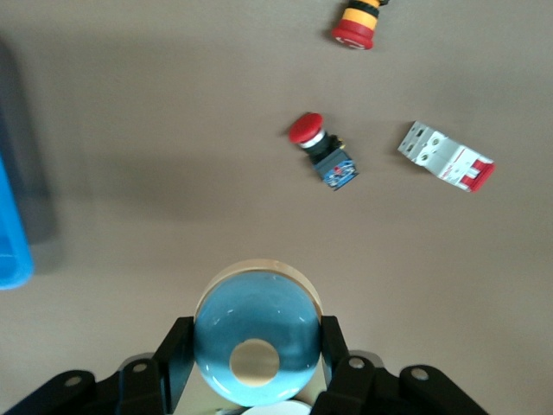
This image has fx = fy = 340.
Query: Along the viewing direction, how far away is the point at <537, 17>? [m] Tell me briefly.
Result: About 0.320 m from the camera.
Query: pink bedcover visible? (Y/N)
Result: N
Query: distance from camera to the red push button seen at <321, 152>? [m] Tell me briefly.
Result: Looks like 0.332 m.
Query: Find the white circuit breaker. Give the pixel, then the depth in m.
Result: <444, 156>, 0.320 m
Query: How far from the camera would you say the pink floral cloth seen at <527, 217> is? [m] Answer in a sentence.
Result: I can't tell, because I don't see any pink floral cloth.
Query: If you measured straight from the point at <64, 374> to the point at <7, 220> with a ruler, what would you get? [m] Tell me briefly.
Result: Best guess: 0.292 m.
